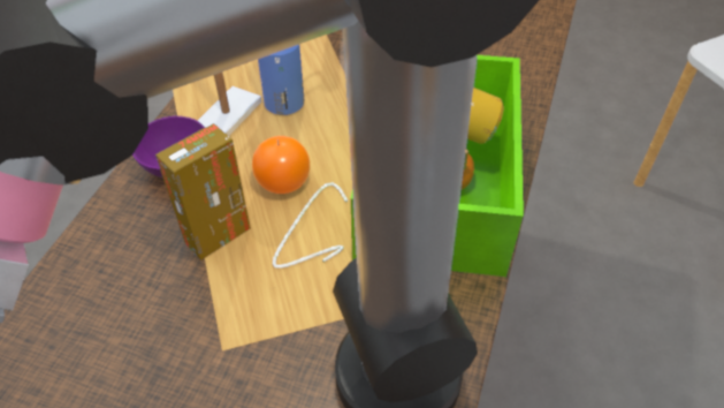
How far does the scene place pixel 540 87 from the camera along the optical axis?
43.55 inches

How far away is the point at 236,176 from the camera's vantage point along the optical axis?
824 mm

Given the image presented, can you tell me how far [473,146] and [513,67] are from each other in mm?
132

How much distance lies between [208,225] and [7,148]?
43.4cm

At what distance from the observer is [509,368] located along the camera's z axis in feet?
5.13

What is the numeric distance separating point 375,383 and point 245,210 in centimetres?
35.0

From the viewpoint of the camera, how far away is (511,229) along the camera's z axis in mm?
782

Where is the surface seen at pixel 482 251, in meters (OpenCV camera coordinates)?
(0.149, 0.059, 0.820)

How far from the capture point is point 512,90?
92.1 cm

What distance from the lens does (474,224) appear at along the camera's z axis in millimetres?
784

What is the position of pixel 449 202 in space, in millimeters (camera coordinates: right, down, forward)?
(64, -1, 484)

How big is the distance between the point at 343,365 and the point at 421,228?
295 mm

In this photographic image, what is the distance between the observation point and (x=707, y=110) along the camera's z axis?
2177mm

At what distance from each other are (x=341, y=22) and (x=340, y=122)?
0.68 meters

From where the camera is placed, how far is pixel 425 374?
63.3cm

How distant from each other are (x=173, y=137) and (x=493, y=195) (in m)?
0.48

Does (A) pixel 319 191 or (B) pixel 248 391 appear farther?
(A) pixel 319 191

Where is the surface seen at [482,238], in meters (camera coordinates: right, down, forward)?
(0.146, 0.041, 0.800)

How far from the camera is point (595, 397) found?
1.52 meters
